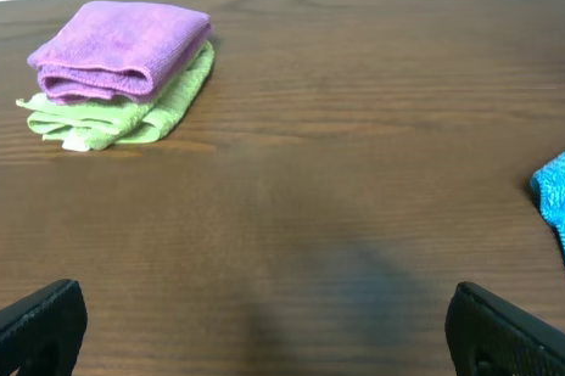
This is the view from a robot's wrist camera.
Is the lime-green cloth @ (98, 123) positioned to the left or right of the gripper in this frame?

left

Is the purple cloth @ (126, 44) positioned to the left or right of the gripper in this frame?

left

Where is the purple cloth @ (126, 44) vertically relative to where my hand is pointing, in the wrist camera image in millimetres?

up: 19 millimetres

